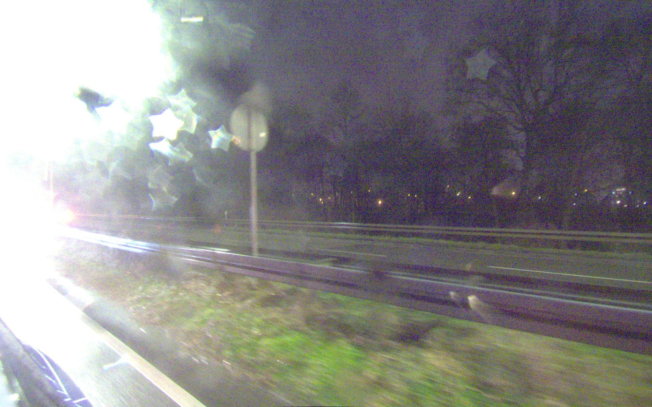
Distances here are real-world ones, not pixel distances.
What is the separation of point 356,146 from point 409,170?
3331 cm

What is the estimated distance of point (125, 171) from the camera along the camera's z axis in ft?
158

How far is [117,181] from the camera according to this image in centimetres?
4774

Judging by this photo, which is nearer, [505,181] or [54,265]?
[54,265]

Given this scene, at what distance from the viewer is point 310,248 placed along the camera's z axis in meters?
12.4

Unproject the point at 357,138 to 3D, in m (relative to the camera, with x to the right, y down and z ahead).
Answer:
(6.56, -11.10, 60.28)

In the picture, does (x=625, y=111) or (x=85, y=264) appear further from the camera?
(x=625, y=111)

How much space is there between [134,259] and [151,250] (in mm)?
1168

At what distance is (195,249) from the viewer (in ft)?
23.3

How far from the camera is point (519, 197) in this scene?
2719 centimetres

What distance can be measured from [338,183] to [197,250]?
3809 cm

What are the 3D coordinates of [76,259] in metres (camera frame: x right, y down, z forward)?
(-6.87, 1.56, 9.52)

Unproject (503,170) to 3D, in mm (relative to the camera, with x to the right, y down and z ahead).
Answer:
(13394, -2283, 24833)

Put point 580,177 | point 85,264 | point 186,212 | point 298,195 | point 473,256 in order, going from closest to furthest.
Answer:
point 85,264
point 473,256
point 580,177
point 186,212
point 298,195

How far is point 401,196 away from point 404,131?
23.7 feet

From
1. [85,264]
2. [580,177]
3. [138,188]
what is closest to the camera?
[85,264]

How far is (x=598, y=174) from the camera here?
16190 mm

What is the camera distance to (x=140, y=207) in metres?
47.5

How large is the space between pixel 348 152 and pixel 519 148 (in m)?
26.5

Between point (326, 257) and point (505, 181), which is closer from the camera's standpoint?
point (326, 257)

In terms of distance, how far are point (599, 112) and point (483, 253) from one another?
1057 centimetres

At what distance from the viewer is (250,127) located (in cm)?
524

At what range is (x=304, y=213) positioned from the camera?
25873 millimetres
